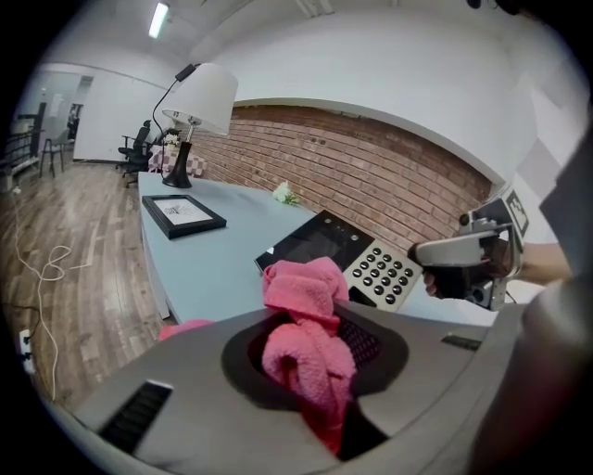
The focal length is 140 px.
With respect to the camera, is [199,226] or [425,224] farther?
[425,224]

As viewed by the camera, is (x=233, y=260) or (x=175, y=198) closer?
(x=233, y=260)

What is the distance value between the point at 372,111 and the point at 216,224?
872 millimetres

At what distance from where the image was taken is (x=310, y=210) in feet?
2.857

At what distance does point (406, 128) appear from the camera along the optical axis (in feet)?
1.723

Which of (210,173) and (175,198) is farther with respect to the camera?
(210,173)

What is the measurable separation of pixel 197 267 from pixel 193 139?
2551 millimetres

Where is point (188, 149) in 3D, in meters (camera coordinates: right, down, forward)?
(-0.346, -0.254, 0.308)

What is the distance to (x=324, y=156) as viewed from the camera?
0.801 meters

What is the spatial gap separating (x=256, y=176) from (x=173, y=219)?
989mm

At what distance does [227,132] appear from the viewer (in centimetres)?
33.3

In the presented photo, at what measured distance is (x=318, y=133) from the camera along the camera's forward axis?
79.6cm

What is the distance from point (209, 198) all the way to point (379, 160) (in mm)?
821

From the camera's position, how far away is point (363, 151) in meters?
0.699

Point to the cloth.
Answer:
(302, 324)

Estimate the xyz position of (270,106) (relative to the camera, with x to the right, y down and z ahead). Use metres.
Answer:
(-0.289, -1.092, 0.920)

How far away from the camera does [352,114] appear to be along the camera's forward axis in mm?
684

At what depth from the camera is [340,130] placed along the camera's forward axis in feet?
2.411
